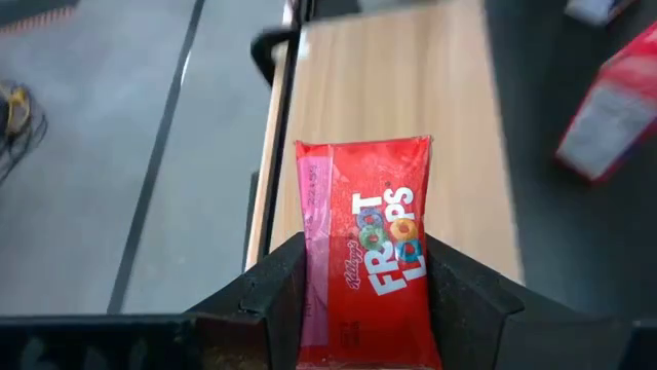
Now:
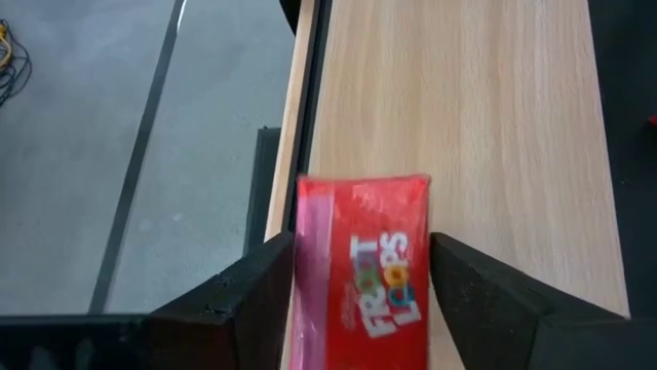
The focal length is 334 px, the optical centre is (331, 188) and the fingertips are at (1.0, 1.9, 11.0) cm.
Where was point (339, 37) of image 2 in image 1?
[301, 91]
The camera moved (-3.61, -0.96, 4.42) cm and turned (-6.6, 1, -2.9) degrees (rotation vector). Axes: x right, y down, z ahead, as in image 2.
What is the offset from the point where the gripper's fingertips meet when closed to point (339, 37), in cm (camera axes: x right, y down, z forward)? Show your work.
In image 1: (301, 91)
Lens distortion: small
With the camera's turn undone = (301, 91) rotated by (6.6, -1, 2.9) degrees = (300, 46)
Disparity in x = 300 - 339 = -39 px
Pixels from centre = 300 - 331 = -31 px
Depth = (focal length × move right - pixels from centre × move ahead) / disparity = (334 × (-3.61) - (-31) × 4.42) / (-39) = (-1205.74 - (-137.02)) / (-39) = -1068.72 / (-39) = 27.4 cm
Right of the camera = (x - centre x) × depth / focal length = (339 - 331) × 27.4 / 334 = 0.7 cm
Down from the camera = (y - centre y) × depth / focal length = (37 - 188) × 27.4 / 334 = -12.4 cm
From the fingertips = (right, down, depth) - fingertips = (0.7, -12.4, 27.4) - (1.0, 1.9, 11.0) = (-0.3, -14.3, 16.4) cm
Between the fingers? no
